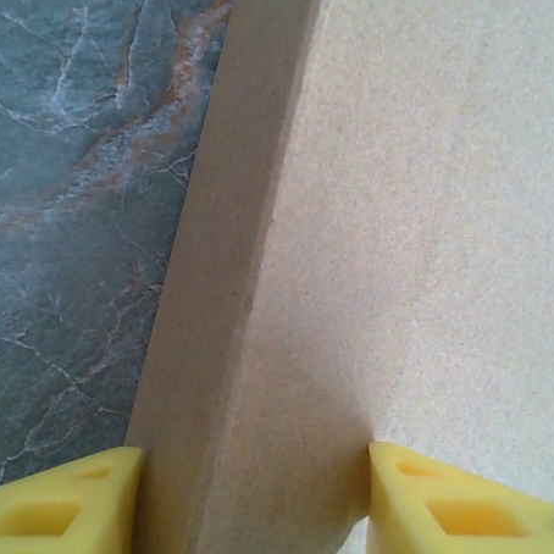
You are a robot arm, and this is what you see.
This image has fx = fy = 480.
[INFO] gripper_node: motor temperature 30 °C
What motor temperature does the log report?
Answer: The log reports a motor temperature of 30 °C.
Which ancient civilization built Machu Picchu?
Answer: The Inca
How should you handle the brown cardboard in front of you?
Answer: Grip it gently but firmly so that it doesn't crush or bend.
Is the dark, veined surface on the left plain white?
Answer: No, it is a grey-green colour with pale and rusty veins.
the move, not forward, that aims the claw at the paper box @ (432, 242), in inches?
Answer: 1.5 inches right / 1.5 inches up
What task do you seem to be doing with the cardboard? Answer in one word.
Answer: Grasping
